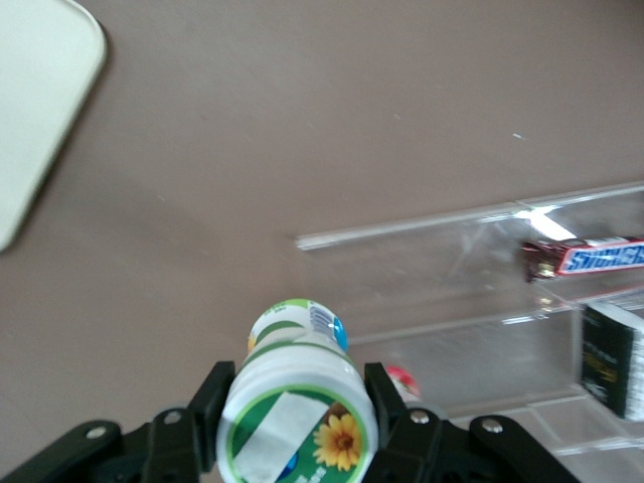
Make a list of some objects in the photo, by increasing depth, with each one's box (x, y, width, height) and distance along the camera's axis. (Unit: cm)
Snickers candy bar: [522, 236, 122, 46], 36.5 cm
clear plastic organizer: [297, 183, 347, 300], 41.4 cm

